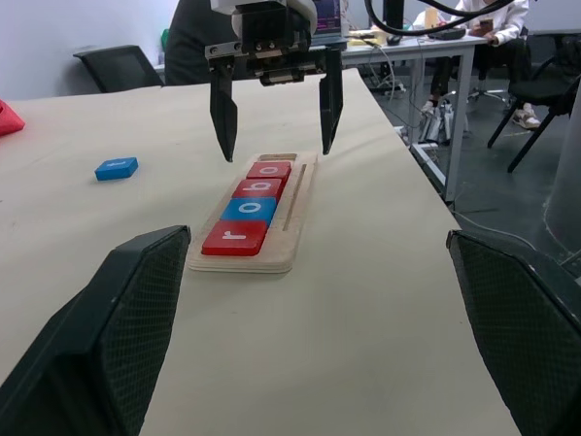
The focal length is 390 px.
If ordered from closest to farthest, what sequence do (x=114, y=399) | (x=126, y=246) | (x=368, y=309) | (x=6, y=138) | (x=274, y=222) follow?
1. (x=114, y=399)
2. (x=126, y=246)
3. (x=368, y=309)
4. (x=274, y=222)
5. (x=6, y=138)

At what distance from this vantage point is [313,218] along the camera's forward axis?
25.7 cm

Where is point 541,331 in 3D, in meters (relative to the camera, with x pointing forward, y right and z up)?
(0.065, 0.043, -0.020)

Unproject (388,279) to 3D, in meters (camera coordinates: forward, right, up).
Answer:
(0.192, 0.049, -0.031)

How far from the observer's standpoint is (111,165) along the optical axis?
13.92 inches

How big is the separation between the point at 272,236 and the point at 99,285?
0.158 m

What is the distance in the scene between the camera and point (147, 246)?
0.267 ft

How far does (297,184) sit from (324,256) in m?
0.082

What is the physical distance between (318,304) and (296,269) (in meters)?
0.033

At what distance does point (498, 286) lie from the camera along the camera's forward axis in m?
0.077

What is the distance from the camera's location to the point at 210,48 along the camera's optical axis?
0.896 feet

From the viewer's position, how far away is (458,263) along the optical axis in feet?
0.322

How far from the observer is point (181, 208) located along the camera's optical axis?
291 mm

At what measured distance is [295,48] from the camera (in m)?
0.267

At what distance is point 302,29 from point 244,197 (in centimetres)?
12.6

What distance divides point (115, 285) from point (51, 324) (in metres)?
0.012

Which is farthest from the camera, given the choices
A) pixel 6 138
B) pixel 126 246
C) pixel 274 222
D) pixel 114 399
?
pixel 6 138

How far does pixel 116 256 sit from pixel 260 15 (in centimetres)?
21.7

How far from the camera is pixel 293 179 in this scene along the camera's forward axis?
292 mm

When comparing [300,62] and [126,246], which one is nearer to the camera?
[126,246]

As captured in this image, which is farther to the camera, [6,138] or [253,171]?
[6,138]

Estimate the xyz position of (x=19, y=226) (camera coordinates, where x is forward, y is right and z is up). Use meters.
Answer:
(0.287, -0.204, -0.007)
